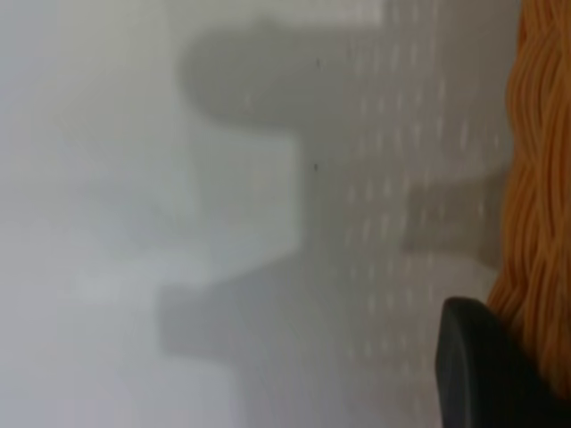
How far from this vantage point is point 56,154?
0.180 metres

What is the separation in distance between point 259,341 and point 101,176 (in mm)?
76

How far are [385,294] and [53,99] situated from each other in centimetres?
12.5

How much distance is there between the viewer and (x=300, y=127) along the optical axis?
0.174 metres

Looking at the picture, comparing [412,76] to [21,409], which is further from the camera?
[21,409]

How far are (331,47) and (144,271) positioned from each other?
0.314 feet

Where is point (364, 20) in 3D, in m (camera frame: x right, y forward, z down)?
(0.022, 0.167, -0.061)

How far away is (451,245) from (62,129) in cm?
13.1

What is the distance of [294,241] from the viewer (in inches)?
7.11

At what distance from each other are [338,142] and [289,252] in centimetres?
4.0

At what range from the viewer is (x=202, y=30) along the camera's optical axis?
0.561 ft

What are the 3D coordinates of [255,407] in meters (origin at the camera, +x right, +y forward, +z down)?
(-0.013, 0.192, 0.065)

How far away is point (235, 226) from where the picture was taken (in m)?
0.181

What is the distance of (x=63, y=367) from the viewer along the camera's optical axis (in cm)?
19.3

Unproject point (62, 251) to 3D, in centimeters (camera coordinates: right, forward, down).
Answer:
(-7.7, 18.6, 1.1)

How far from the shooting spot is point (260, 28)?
17.0cm

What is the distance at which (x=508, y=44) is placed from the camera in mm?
165

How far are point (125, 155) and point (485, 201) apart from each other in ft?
0.383

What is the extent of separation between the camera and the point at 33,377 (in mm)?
194
